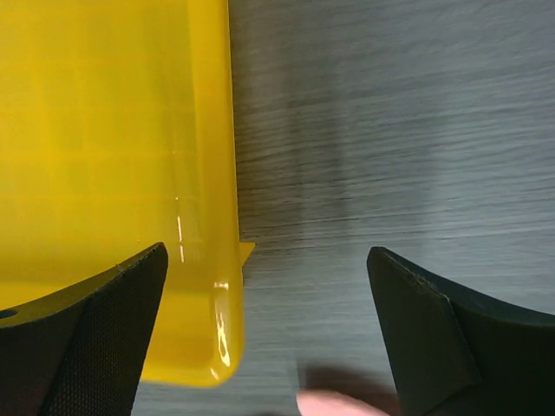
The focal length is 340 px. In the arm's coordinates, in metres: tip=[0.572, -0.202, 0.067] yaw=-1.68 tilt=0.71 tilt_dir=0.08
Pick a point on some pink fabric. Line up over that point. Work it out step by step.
Pink fabric: at (315, 403)
Spot straight below the gripper: (284, 227)
Error right in the image ≈ 0.020 m
Error up in the image ≈ -0.108 m
Image right, in the arm's axes = (cos(yaw), sin(yaw)) = (cos(-1.68), sin(-1.68)) = (-0.109, -0.994)
Image up, in the arm's axes = (-sin(yaw), cos(yaw)) = (0.994, -0.109)
Move = error right × image right + error up × image up = 0.020 × (-0.109, -0.994) + (-0.108) × (0.994, -0.109) = (-0.110, -0.008) m
New position = tip + move = (0.572, -0.202) + (-0.110, -0.008) = (0.462, -0.210) m
Length of the move = √((-0.110)² + (-0.008)²) = 0.110 m
Already lined up (within 0.02 m)? 0.110 ≥ 0.02, so no
